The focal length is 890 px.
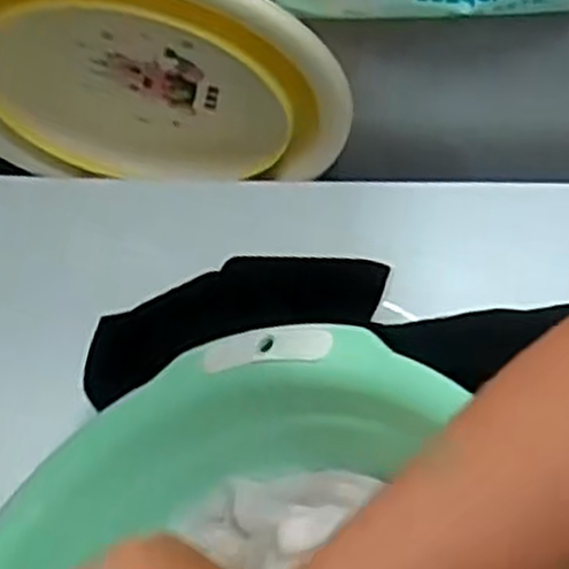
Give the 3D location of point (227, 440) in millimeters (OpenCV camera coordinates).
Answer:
(-32, 91, 535)

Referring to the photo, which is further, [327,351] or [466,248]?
[466,248]

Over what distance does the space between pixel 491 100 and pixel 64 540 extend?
0.39 meters

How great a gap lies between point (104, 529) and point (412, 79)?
34.5 cm

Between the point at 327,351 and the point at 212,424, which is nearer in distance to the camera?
the point at 327,351

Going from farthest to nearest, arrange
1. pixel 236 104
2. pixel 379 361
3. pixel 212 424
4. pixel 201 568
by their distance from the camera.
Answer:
pixel 236 104
pixel 212 424
pixel 379 361
pixel 201 568

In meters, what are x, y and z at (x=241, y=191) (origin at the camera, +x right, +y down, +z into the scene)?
(-0.032, -0.071, 0.676)

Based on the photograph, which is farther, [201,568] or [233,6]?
[233,6]

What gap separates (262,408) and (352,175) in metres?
0.23

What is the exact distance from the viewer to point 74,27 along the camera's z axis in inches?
22.87

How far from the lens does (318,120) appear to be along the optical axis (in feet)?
1.97

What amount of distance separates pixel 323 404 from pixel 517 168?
27.5cm

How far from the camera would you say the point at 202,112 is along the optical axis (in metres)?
0.65

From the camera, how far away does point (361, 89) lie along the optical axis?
0.61 metres

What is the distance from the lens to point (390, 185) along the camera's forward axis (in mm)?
651

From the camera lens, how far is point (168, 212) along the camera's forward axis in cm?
69.0

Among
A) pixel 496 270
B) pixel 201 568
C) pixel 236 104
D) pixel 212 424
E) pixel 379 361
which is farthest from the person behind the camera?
pixel 496 270

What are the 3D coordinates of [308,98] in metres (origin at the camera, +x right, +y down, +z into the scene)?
(0.016, -0.122, 0.577)

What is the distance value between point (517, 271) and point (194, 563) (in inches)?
16.57

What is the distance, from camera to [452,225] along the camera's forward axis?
669 millimetres

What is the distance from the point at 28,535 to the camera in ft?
1.72

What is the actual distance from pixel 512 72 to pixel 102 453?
0.36 meters

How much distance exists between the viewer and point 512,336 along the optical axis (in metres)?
0.55
